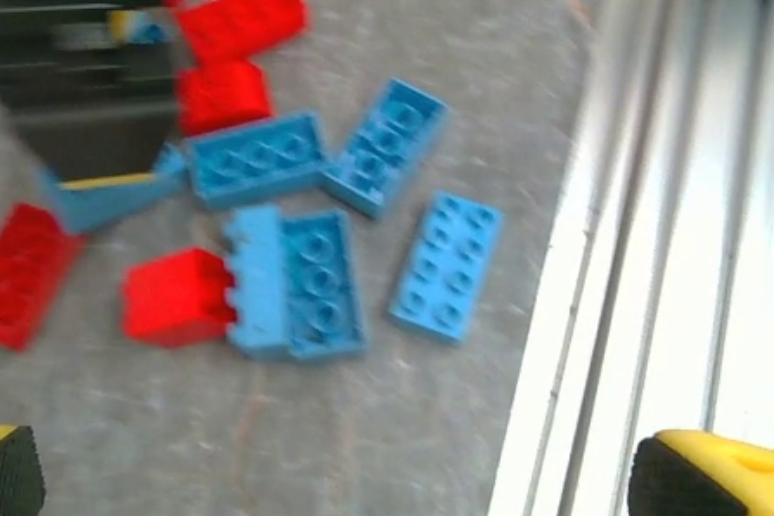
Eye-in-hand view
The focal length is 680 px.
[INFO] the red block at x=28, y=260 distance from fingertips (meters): 0.265
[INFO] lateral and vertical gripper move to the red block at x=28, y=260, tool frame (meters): left by 0.144 / down by 0.090
